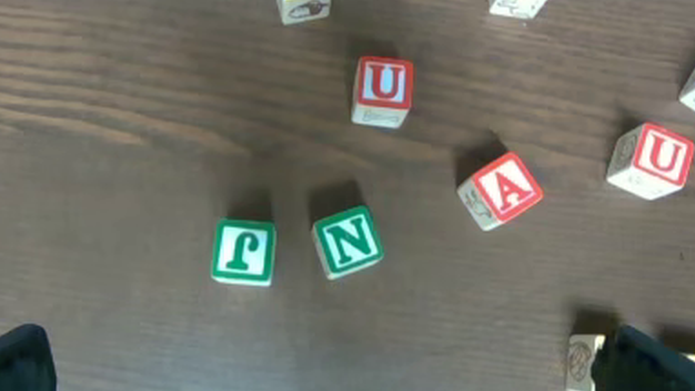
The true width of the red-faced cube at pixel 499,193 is 0.04 m.
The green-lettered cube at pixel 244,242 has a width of 0.03 m.
